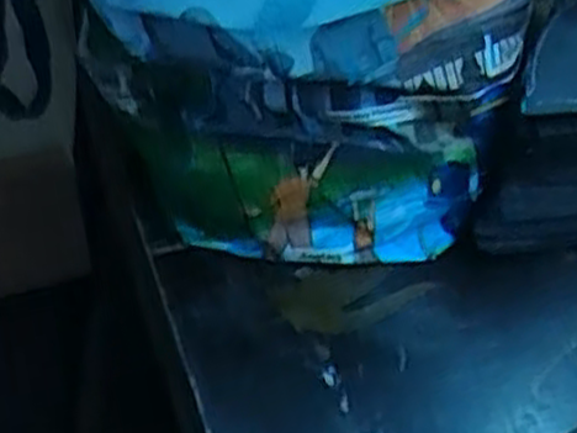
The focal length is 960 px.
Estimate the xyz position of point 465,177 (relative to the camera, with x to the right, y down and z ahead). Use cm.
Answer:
(8.2, -1.9, 45.3)

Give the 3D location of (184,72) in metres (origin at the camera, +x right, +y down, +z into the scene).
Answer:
(-0.047, -0.065, 0.431)

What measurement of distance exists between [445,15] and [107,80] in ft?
0.56

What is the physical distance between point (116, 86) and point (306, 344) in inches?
6.23

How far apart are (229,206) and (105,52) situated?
3.72 inches

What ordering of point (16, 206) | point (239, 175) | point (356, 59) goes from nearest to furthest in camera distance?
point (356, 59), point (239, 175), point (16, 206)

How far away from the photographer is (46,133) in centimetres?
72.0

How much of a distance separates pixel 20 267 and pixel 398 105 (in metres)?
0.42

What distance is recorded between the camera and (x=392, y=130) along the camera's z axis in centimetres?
43.2

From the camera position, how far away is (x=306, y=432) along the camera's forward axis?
0.40 m

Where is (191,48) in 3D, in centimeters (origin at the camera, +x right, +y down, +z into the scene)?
(-4.1, -7.1, 40.5)

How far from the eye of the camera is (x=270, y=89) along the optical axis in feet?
1.39

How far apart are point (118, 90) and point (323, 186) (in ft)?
0.38

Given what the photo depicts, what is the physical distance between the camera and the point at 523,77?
1.394 feet

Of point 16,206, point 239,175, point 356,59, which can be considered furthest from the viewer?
point 16,206

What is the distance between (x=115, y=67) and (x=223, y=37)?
0.08 meters

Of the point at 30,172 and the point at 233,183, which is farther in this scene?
the point at 30,172

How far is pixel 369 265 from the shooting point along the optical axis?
0.47 meters

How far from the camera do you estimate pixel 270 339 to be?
0.44 meters

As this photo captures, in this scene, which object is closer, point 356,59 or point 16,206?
point 356,59

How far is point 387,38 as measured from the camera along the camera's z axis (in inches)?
16.21

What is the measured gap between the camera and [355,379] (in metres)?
0.42
